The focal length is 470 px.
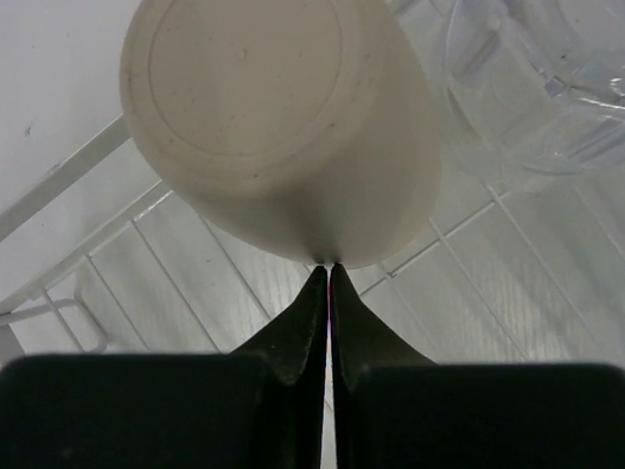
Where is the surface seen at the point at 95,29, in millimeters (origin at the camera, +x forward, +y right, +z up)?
(252, -118, 112)

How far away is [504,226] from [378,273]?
0.215 feet

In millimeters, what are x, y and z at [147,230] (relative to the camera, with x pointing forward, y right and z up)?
(252, -88, 2)

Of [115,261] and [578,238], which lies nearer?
[578,238]

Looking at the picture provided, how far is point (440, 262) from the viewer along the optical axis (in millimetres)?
228

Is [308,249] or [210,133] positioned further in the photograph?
[308,249]

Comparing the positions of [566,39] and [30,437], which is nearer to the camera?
[30,437]

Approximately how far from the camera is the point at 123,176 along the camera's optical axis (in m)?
0.253

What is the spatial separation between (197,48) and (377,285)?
166 millimetres

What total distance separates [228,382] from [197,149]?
62 mm

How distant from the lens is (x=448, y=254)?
0.227m

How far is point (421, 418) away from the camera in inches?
1.26

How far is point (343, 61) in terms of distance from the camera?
8.5 cm

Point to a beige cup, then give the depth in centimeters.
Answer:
[266,96], 8.8 centimeters

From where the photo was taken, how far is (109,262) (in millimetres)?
256

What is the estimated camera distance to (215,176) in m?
0.090

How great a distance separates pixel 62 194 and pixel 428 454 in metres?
0.273

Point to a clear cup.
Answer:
(585, 37)

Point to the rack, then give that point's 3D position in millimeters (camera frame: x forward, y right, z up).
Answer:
(123, 274), at (255, -102, -22)

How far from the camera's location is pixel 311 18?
0.283 feet
